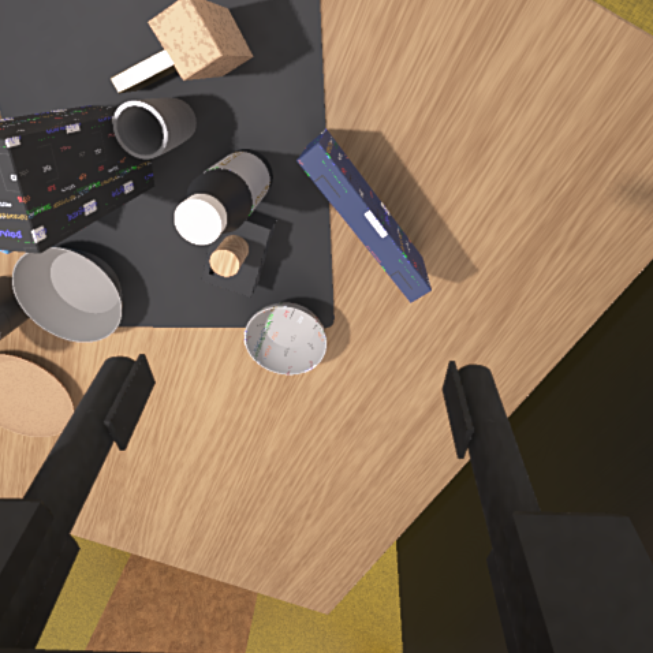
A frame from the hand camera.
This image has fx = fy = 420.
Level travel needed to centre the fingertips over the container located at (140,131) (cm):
15.0
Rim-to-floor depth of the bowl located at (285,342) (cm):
2.7
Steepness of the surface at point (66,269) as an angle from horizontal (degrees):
0
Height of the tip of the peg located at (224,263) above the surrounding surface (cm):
3.4
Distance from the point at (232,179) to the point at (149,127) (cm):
11.6
